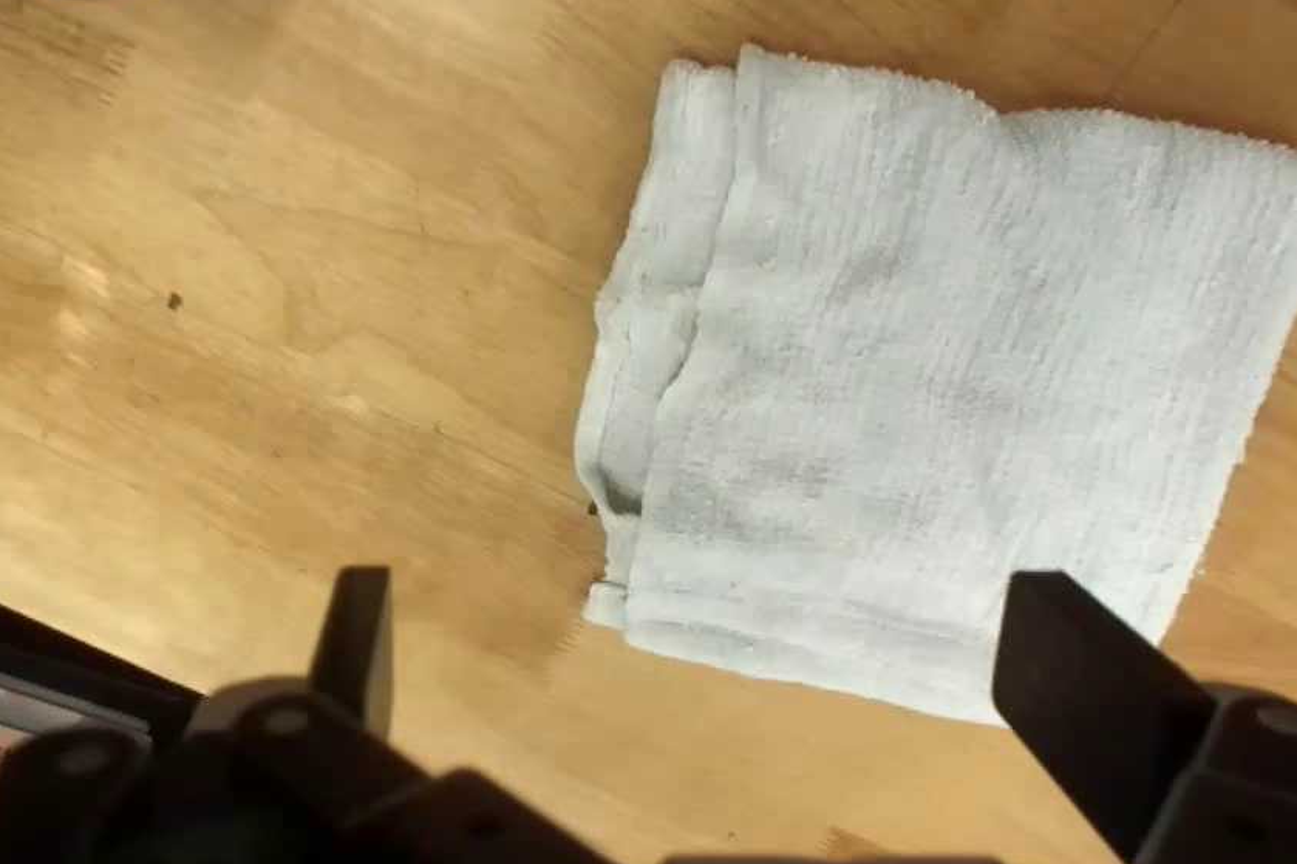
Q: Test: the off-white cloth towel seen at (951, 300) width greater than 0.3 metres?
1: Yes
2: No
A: 2
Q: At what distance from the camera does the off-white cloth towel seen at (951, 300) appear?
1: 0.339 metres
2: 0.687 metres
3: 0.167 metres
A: 1
